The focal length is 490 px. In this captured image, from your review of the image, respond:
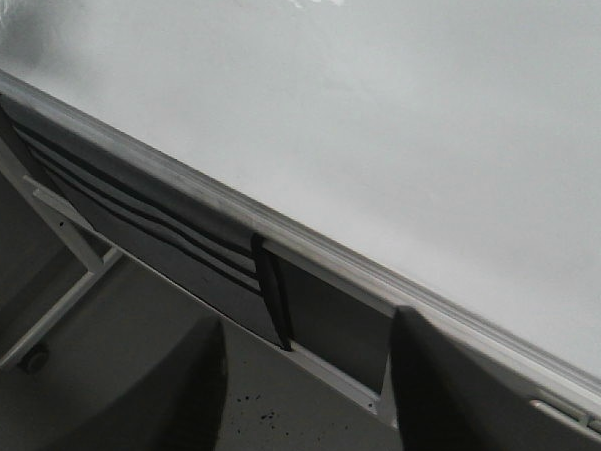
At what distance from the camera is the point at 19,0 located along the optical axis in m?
0.382

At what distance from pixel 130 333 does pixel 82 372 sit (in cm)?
12.7

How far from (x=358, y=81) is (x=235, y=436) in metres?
0.938

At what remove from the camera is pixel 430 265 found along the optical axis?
269 mm

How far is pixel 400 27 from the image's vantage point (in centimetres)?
24.1

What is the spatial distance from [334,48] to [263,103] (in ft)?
0.186

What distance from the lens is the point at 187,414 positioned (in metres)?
0.083

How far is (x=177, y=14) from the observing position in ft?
1.016

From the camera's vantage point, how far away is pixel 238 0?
0.285 meters

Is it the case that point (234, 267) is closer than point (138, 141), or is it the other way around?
point (138, 141)

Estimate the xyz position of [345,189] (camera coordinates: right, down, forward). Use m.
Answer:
(0.026, -0.021, 0.283)

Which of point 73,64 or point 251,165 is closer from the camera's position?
point 251,165

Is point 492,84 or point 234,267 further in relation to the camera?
point 234,267

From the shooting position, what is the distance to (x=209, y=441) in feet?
0.323

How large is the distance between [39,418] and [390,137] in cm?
112.1

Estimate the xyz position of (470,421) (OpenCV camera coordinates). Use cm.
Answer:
(2.4, 2.8, 7.0)

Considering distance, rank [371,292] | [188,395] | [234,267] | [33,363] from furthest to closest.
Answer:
[33,363]
[234,267]
[371,292]
[188,395]

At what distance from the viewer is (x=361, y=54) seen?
256 millimetres

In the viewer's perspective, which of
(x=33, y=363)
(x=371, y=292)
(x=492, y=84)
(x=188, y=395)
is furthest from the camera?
(x=33, y=363)

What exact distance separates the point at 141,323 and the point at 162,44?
97.8 cm

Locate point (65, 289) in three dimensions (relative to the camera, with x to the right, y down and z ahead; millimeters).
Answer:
(-563, 153, 1197)

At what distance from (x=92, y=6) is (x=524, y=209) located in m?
0.312

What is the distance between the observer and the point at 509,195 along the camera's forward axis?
237mm
